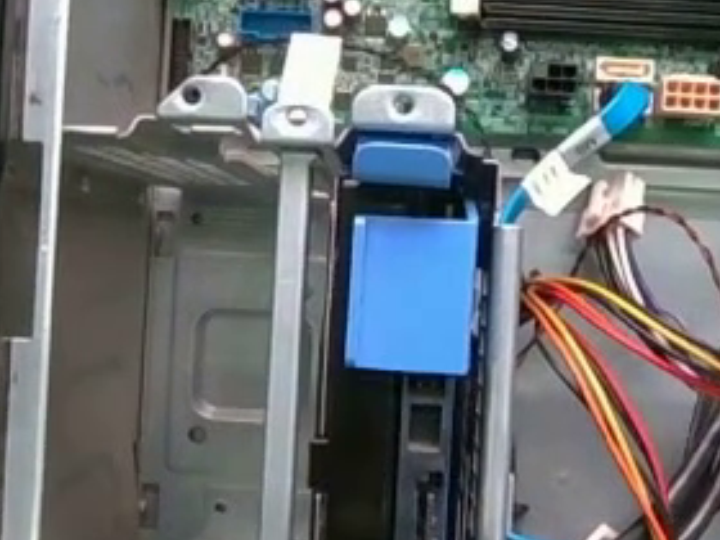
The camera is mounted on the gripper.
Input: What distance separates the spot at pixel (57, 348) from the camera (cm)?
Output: 24.3
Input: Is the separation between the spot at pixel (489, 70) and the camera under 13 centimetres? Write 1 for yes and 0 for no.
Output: 0
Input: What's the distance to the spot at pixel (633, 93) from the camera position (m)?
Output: 0.265
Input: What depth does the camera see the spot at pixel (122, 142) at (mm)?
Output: 191
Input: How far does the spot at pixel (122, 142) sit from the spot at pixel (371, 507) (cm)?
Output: 8.1
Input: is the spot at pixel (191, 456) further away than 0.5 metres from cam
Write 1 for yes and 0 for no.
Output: 0
